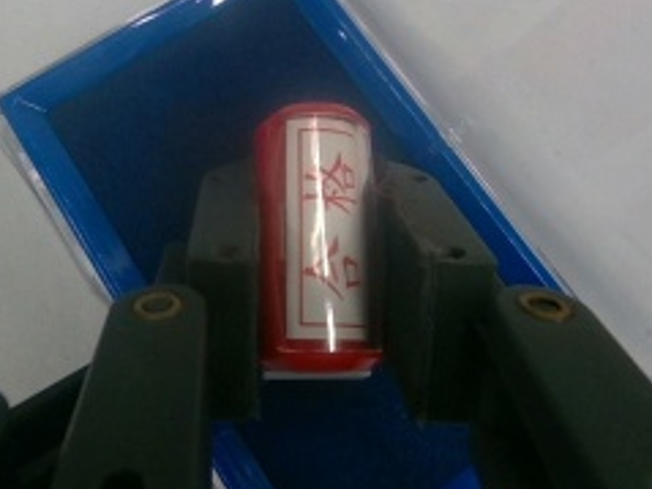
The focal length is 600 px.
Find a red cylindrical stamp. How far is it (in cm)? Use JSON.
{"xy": [312, 140], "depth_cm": 9.2}
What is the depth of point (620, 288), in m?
0.14
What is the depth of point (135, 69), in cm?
14.1
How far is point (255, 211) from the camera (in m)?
0.09
